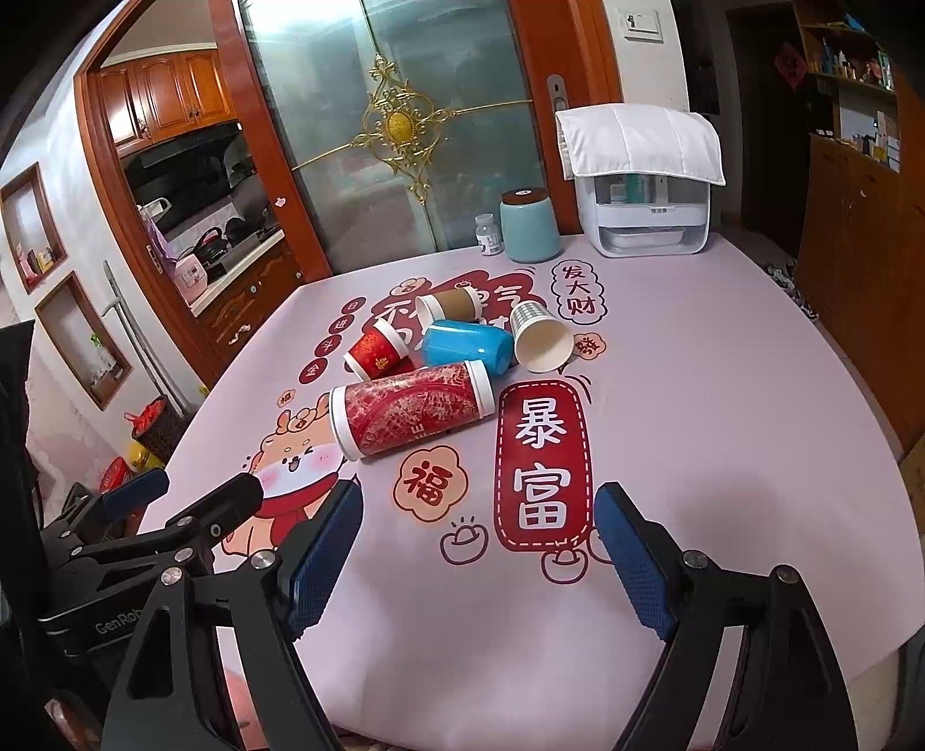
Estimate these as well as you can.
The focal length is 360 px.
Question: If someone said the small jar near (486, 227) is farther from the camera than the tall dark red paper cup near (387, 413), would they be wrong or right?
(A) right
(B) wrong
Answer: A

Question: For a person standing opposite the camera and facing it, which side of the teal canister near (528, 217) is the tall dark red paper cup near (387, 413) on from their point of view, right or left?
(A) right
(B) left
Answer: A

Question: Flicking between left and right images of a stereo camera here, which would appear to jump more: the tall dark red paper cup near (387, 413) or the teal canister near (528, 217)?
(A) the teal canister
(B) the tall dark red paper cup
Answer: B

Question: If the photo were cut along a vertical line running between the tall dark red paper cup near (387, 413) and the teal canister near (528, 217), which piece would hold the teal canister near (528, 217), the right or left one?
(A) right
(B) left
Answer: A

